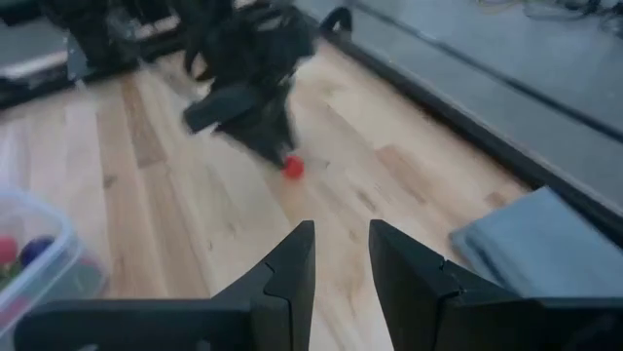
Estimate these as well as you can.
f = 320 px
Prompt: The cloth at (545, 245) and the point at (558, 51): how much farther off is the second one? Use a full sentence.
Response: From the viewpoint, the point at (558, 51) is farther than the cloth at (545, 245) by approximately 1736 millimetres.

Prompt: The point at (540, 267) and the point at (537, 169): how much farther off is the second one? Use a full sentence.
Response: From the viewpoint, the point at (537, 169) is farther than the point at (540, 267) by approximately 71 millimetres.

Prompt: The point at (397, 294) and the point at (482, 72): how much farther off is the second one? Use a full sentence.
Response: From the viewpoint, the point at (482, 72) is farther than the point at (397, 294) by approximately 1849 millimetres.

